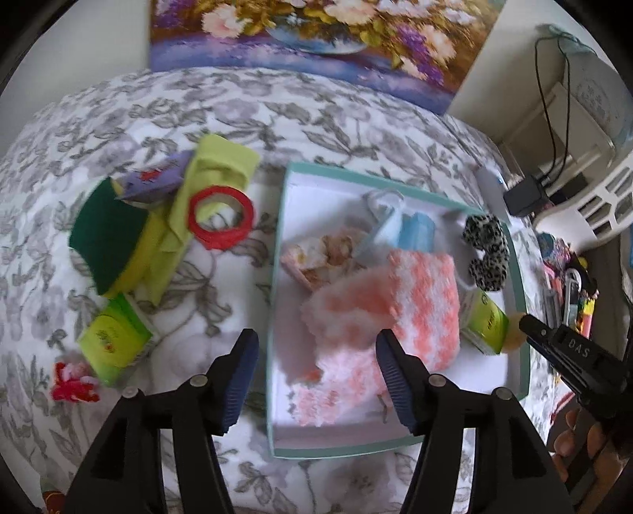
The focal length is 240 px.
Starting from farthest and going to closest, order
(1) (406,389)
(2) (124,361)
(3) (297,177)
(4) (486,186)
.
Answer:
(4) (486,186)
(3) (297,177)
(2) (124,361)
(1) (406,389)

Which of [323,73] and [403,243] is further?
[323,73]

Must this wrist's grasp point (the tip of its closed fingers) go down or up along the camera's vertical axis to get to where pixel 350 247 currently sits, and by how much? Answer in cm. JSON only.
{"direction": "up", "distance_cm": 5.4}

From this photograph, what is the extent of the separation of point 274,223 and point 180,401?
0.17m

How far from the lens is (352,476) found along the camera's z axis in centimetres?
15.0

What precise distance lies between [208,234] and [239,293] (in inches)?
2.11

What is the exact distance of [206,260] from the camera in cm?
18.8

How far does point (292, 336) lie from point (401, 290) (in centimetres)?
9.6

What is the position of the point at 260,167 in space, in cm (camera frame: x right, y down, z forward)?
(-5.6, -10.8, 23.0)

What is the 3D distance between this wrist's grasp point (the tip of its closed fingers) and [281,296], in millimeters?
66

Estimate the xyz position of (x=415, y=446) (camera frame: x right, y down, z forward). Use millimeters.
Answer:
(93, 162, 169)

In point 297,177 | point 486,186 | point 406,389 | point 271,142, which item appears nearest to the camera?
point 406,389

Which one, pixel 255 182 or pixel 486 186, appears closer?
pixel 255 182

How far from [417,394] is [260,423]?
0.446ft

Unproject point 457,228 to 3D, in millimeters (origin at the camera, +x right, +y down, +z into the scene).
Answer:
(177, -54, 263)

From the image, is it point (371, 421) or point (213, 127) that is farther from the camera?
point (213, 127)

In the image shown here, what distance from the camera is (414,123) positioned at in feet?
1.08

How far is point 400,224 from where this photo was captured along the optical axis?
19.0 centimetres

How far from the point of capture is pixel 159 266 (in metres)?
0.17

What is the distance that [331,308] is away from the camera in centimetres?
16.0

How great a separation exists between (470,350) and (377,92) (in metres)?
0.44

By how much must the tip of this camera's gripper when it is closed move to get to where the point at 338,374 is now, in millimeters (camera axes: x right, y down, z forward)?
(14, 26, 4)

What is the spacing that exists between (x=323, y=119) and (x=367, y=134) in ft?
0.20

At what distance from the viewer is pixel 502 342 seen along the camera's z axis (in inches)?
7.71

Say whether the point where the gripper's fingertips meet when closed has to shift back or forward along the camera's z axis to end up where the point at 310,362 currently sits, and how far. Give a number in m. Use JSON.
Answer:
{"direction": "forward", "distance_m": 0.047}

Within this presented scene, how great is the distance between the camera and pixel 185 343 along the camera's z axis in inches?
6.40

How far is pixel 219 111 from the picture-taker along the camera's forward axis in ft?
0.80
